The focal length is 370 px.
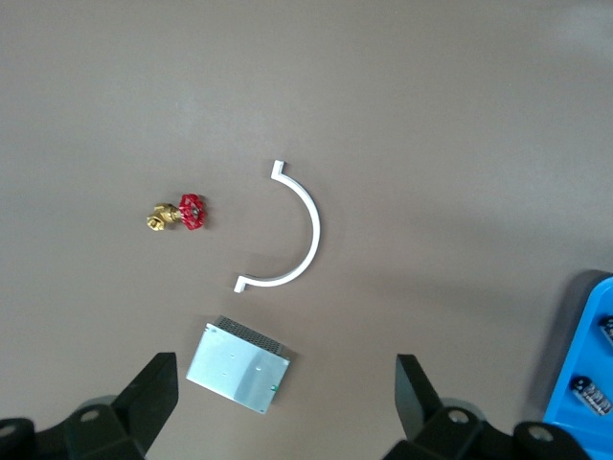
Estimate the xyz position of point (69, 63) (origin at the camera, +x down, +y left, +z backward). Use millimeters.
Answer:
(-244, 344, -527)

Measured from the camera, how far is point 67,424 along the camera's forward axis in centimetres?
10.2

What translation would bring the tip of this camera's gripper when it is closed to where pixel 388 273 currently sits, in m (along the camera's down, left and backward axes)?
(-0.005, -0.124, -0.371)

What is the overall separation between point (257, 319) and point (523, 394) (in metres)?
0.412

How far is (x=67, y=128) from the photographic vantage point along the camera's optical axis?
0.543 m

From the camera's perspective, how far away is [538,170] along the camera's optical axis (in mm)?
492

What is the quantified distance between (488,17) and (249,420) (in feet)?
2.205

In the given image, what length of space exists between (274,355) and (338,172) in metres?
0.275

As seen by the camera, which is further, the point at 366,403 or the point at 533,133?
the point at 366,403

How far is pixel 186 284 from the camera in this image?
1.861 ft

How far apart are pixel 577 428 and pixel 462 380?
0.570 feet

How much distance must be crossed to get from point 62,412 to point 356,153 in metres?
0.646

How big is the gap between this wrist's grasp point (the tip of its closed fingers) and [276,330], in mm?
412

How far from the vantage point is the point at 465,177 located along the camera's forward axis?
19.80 inches

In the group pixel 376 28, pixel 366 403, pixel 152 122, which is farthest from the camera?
pixel 366 403

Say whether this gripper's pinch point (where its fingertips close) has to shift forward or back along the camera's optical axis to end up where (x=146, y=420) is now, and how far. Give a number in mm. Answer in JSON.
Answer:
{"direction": "back", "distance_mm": 41}

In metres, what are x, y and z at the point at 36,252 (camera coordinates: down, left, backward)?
(0.029, 0.431, -0.581)

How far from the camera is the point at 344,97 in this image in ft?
1.641

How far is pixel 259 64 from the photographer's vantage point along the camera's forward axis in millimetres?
504

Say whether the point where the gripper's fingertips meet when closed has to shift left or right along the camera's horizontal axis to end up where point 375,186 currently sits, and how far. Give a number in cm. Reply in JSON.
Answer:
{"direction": "right", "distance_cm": 10.2}

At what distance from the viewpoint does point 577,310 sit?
518 mm

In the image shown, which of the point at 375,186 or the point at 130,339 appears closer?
the point at 375,186

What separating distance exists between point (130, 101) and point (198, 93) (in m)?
0.102

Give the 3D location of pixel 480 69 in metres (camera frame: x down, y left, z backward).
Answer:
(-0.214, -0.222, -0.479)

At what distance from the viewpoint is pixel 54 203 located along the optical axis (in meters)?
0.565

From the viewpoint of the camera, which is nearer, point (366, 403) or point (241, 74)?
point (241, 74)

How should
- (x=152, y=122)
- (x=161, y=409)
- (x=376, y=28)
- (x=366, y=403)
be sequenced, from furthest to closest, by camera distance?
(x=366, y=403) → (x=152, y=122) → (x=376, y=28) → (x=161, y=409)
